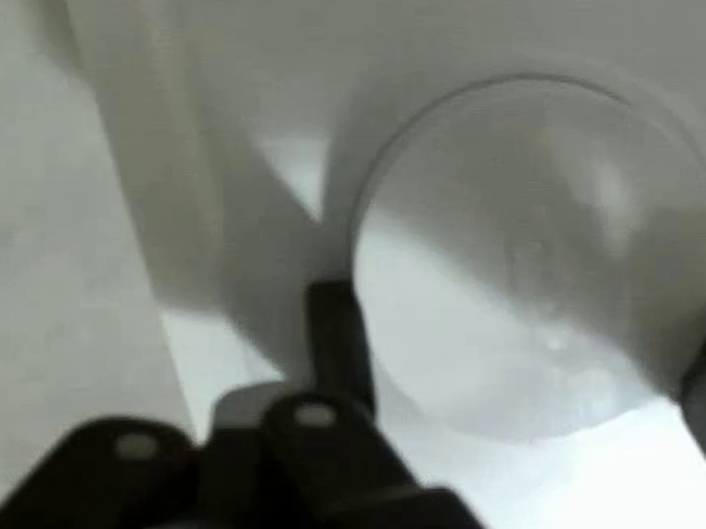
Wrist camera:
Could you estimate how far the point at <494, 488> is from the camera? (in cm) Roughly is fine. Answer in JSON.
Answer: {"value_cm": 18}
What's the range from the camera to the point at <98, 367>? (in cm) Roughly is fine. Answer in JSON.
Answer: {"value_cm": 36}
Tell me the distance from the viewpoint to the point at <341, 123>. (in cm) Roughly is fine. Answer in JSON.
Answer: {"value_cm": 16}
